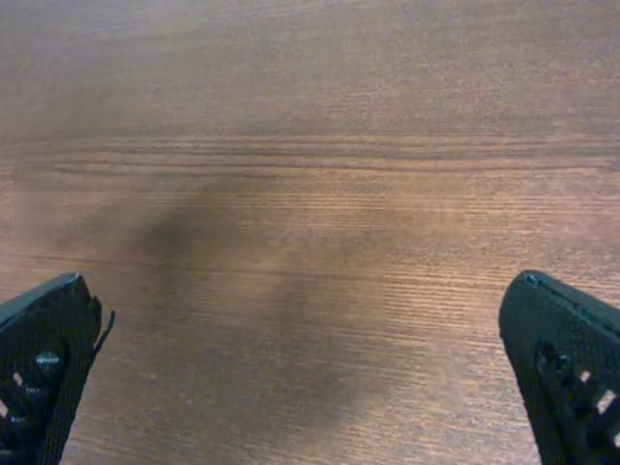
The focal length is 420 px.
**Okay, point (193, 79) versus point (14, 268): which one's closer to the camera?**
Point (14, 268)

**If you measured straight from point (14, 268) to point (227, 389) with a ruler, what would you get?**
19 cm

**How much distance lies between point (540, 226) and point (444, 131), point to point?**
9 cm

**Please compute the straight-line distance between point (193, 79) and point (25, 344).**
35 cm

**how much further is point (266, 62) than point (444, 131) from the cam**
9 cm

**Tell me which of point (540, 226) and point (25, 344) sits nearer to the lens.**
Point (25, 344)

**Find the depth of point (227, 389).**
22 cm

